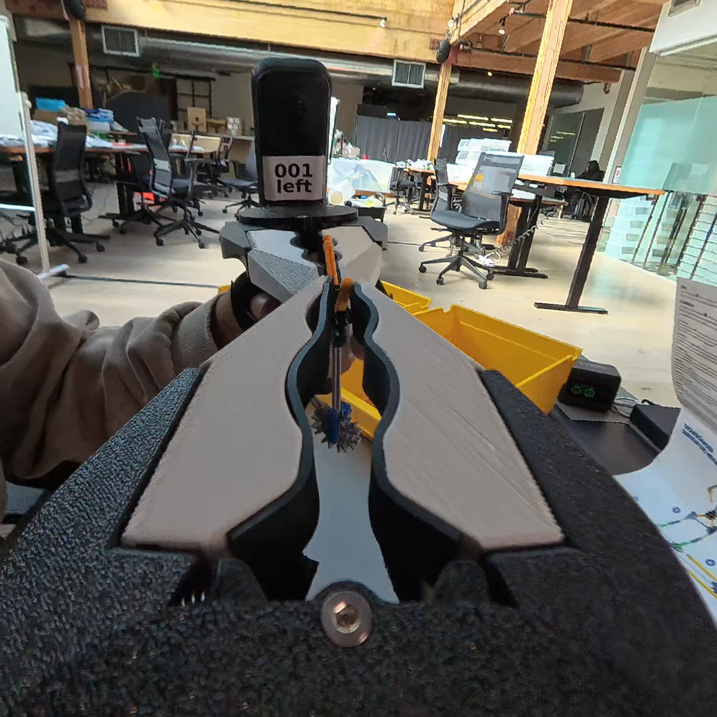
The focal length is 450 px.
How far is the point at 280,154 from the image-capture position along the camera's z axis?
0.863ft

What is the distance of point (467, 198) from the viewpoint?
13.249 feet

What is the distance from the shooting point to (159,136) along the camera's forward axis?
373.1 centimetres

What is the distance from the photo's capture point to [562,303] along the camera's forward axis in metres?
3.676

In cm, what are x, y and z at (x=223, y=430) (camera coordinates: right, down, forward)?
(-2.5, 1.3, 8.2)

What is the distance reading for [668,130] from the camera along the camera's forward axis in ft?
16.189

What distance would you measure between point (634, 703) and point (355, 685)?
28mm

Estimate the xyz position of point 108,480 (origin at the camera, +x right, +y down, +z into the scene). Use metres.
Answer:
(-0.041, 0.019, 0.073)

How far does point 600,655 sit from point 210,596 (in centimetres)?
4.7

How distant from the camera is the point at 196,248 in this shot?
4.127 metres

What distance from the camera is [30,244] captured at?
340.9cm

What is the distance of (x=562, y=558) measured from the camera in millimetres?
65

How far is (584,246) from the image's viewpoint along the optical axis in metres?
3.292

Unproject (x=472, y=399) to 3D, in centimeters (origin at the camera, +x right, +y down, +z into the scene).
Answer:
(2.2, 0.7, 9.0)
